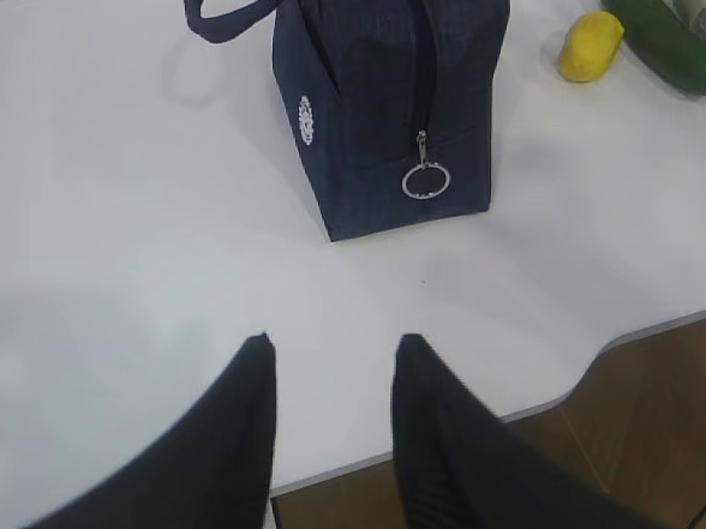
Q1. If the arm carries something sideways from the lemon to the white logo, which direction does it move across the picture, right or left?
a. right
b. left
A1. b

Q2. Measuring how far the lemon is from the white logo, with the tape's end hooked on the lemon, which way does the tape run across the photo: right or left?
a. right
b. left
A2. b

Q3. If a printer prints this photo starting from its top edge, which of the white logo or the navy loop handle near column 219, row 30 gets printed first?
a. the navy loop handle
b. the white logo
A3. a

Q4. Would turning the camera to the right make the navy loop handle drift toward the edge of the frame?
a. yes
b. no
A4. a

